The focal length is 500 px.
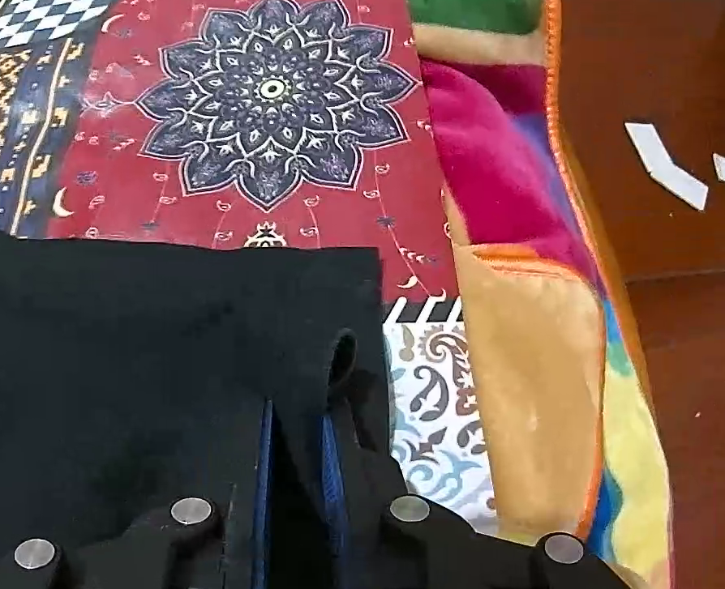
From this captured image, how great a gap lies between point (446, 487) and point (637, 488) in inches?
5.72

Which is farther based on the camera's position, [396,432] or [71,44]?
[71,44]

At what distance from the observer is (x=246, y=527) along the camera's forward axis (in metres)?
0.07

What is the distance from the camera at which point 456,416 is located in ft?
0.47

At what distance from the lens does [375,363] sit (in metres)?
0.14

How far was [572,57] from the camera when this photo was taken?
99.1cm

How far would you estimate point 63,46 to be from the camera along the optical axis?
20.9 centimetres

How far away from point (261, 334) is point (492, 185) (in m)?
0.14

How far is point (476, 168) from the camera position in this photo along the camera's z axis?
0.22 m

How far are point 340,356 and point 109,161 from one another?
0.454 ft

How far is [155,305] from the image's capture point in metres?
0.14

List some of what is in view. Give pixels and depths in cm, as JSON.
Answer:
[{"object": "quilt", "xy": [268, 97], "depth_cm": 20.4}]

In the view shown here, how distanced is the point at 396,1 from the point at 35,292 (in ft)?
0.69

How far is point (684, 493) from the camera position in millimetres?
596

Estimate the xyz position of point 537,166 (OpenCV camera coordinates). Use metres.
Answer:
(0.095, -0.067, 0.251)

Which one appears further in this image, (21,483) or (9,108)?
(9,108)

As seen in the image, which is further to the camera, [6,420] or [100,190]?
[100,190]

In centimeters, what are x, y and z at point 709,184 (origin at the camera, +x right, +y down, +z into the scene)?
(71.8, -21.7, 82.8)
